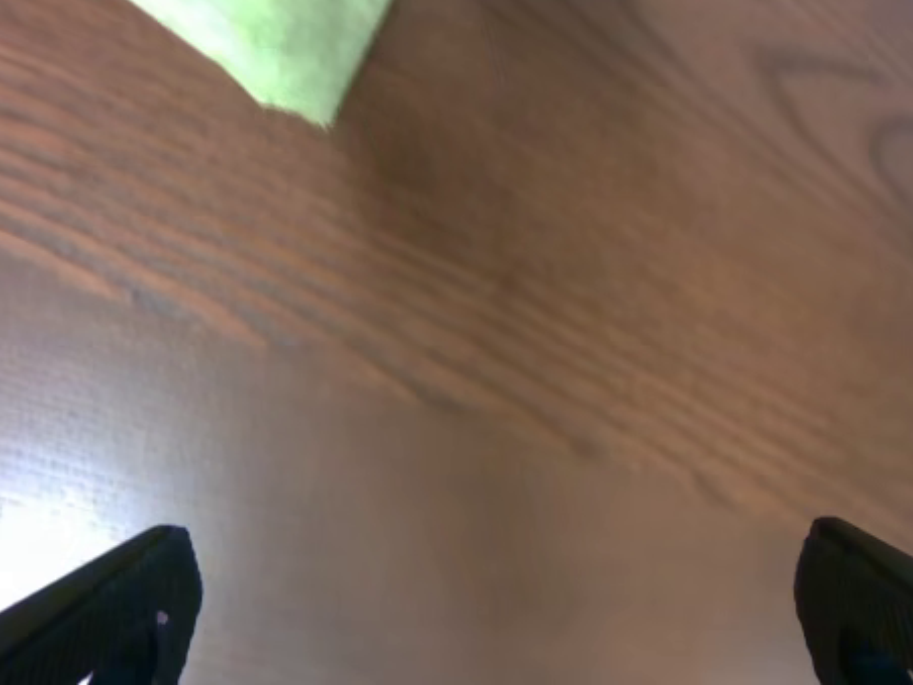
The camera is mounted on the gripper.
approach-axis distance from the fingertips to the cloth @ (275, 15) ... 25.1 centimeters
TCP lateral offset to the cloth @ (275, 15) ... Left: 9.4 centimeters
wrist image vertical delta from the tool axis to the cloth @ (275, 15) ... Up: 6.7 centimeters
